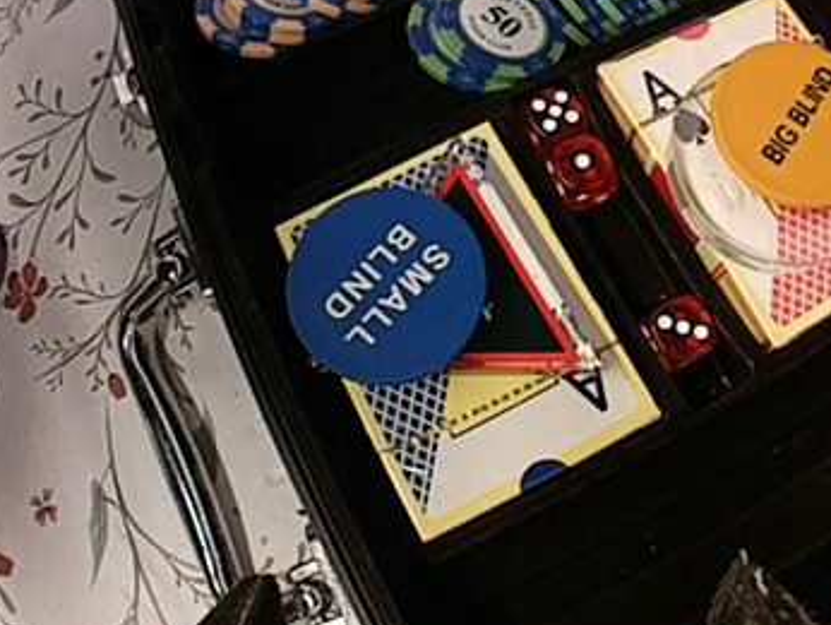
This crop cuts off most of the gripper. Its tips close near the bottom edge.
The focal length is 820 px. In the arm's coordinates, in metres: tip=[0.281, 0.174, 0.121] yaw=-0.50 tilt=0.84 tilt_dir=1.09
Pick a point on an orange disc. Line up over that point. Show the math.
Orange disc: pixel (798, 116)
Going straight down, the gripper lands at: (512, 567)
Gap right in the image ~ 0.078 m
Gap up in the image ~ 0.108 m
Image right, in the arm's axes = (cos(yaw), sin(yaw)) = (cos(-0.50), sin(-0.50)) = (0.878, -0.479)
Image up, in the arm's axes = (-sin(yaw), cos(yaw)) = (0.479, 0.878)
Move = gap right * image right + gap up * image up = 0.078 * (0.878, -0.479) + 0.108 * (0.479, 0.878) = (0.120, 0.057) m
Target = tip + move = (0.281, 0.174) + (0.120, 0.057) = (0.401, 0.231) m
Distance to move = sqrt(0.120**2 + 0.057**2) = 0.133 m
Lined up before moving (within 0.02 m)? 0.133 >= 0.02, so no
